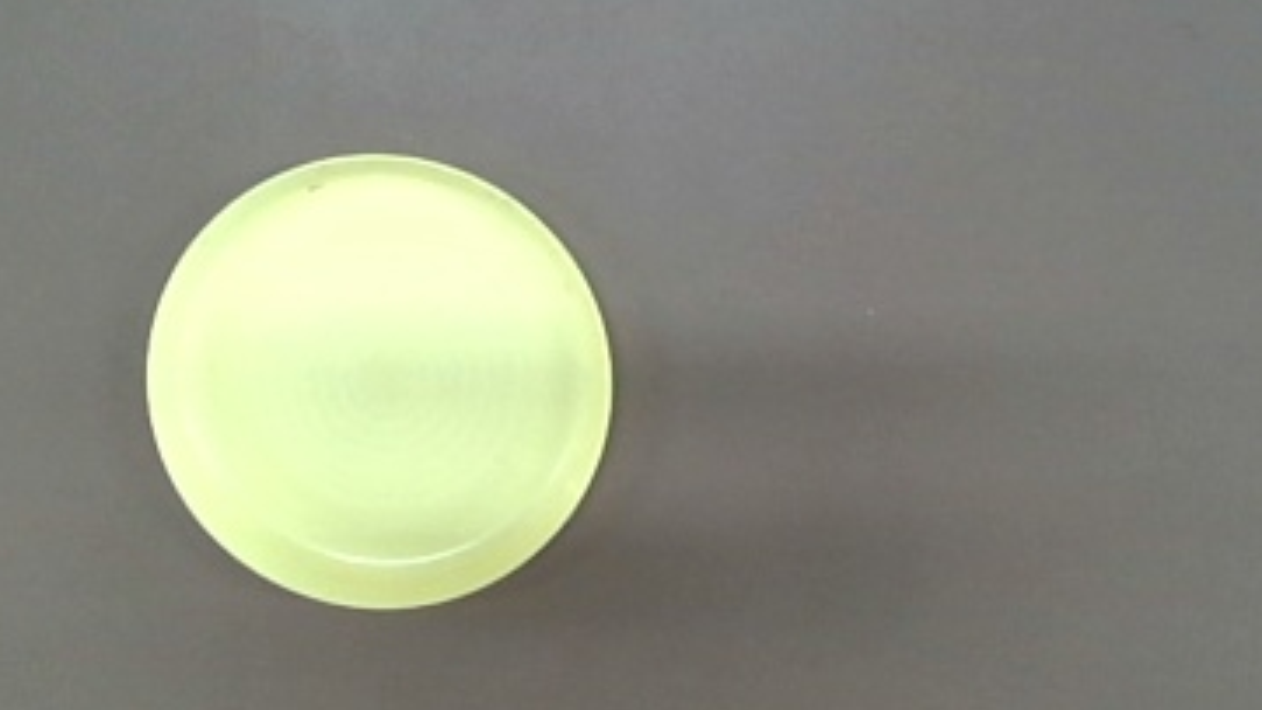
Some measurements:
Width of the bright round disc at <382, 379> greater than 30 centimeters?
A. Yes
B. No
B.
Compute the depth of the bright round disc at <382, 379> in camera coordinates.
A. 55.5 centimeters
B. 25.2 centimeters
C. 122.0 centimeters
A.
